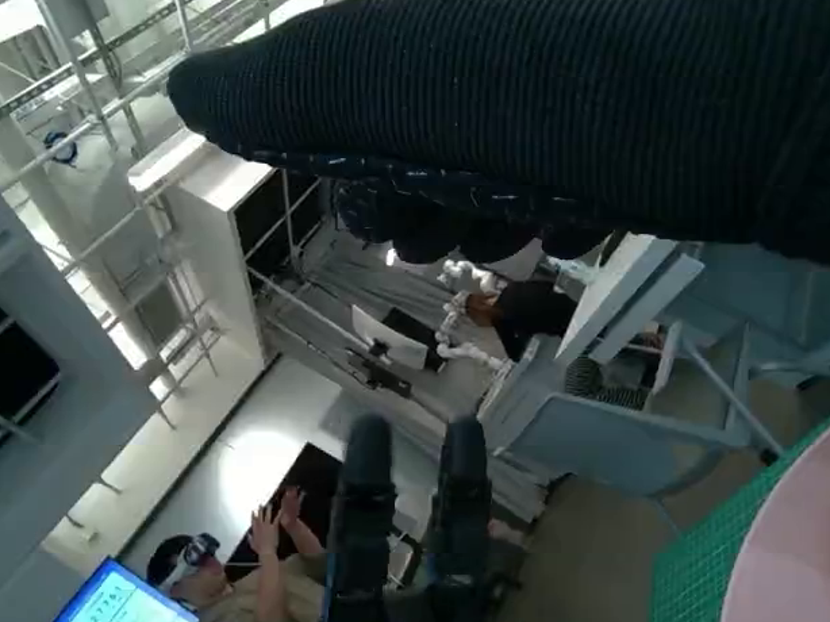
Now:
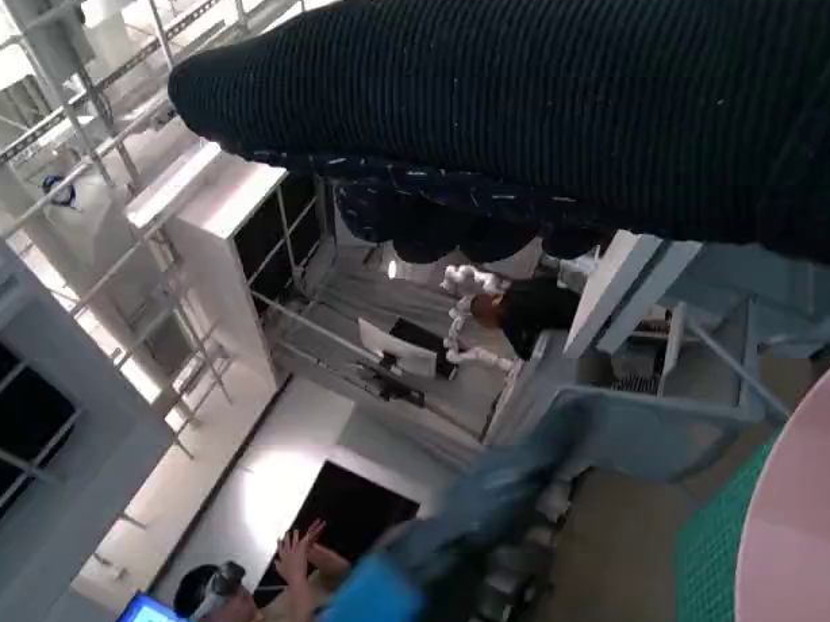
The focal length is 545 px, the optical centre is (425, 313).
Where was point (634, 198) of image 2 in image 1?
on the gripper
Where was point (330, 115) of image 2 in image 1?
on the gripper
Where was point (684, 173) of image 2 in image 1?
on the gripper
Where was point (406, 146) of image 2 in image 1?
on the gripper
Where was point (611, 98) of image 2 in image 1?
on the gripper
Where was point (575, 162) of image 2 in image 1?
on the gripper
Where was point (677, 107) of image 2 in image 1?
on the gripper
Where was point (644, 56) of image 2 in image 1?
on the gripper
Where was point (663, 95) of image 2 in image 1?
on the gripper
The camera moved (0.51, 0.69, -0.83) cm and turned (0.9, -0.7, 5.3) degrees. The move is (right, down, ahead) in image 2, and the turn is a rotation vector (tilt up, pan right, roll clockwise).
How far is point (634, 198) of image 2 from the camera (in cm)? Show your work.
Same point in image 1: it moves with the camera, so can't triangulate
Depth by eye ~ 6.8 cm
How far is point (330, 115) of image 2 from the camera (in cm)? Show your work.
Same point in image 1: it moves with the camera, so can't triangulate
Depth by eye ~ 7.8 cm
